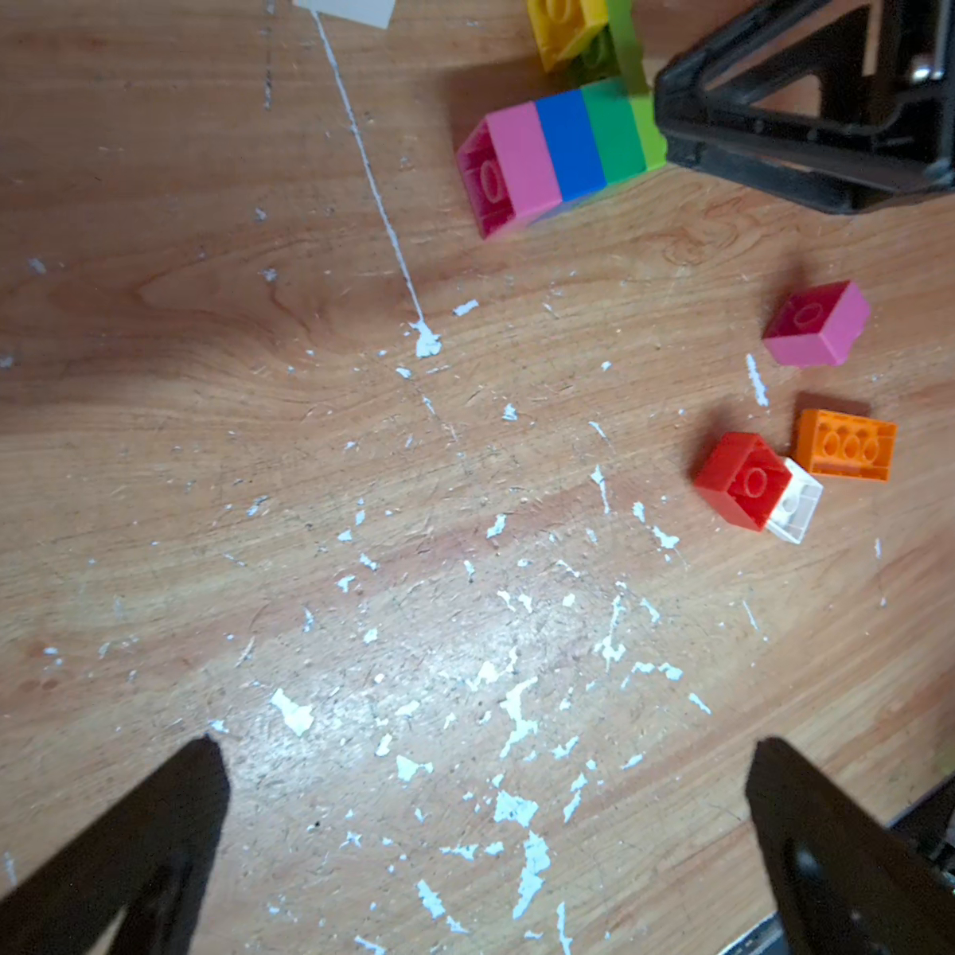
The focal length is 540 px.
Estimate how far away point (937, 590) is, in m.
0.349
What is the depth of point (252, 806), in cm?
19.8
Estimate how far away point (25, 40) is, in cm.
15.3
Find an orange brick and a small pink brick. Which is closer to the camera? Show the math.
Orange brick: at (844, 446), depth ≈ 28.3 cm
Small pink brick: at (818, 326), depth ≈ 24.5 cm
Comparison: 24.5 < 28.3
Closer to the camera: small pink brick
